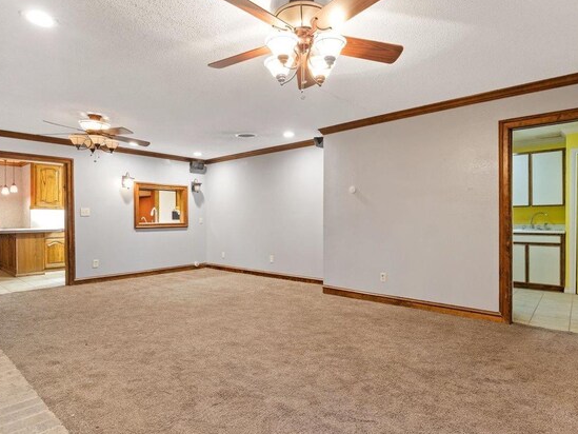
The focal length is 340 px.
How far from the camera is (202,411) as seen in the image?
206 centimetres

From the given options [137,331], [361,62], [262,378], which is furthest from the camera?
[137,331]

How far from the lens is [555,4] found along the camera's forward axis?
2040 millimetres

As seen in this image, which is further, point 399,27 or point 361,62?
point 361,62

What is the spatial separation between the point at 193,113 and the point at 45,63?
164cm

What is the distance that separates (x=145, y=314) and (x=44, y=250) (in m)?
4.77

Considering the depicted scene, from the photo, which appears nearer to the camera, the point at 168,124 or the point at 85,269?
the point at 168,124

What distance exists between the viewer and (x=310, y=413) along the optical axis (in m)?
2.02

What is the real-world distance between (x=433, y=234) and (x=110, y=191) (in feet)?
18.7

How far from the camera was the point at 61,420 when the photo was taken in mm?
2021

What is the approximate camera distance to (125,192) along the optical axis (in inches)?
263

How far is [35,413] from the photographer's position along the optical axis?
6.92 ft

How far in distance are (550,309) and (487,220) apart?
1.64 meters

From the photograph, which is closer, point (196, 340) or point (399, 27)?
point (399, 27)

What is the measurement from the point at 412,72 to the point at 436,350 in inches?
98.7

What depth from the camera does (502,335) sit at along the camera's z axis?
3.20 metres

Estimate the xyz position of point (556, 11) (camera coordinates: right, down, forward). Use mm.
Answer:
(1724, -1326, 2099)

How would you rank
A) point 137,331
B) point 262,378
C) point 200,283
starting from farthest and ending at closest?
point 200,283 → point 137,331 → point 262,378

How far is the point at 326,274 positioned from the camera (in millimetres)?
5174

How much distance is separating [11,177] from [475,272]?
9945 millimetres

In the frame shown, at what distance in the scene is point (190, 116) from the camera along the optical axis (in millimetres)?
4540

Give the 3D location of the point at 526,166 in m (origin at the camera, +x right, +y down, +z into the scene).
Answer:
(4.15, -0.87, 5.72)

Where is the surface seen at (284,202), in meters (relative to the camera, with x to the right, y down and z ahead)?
(-0.07, -0.27, 6.38)
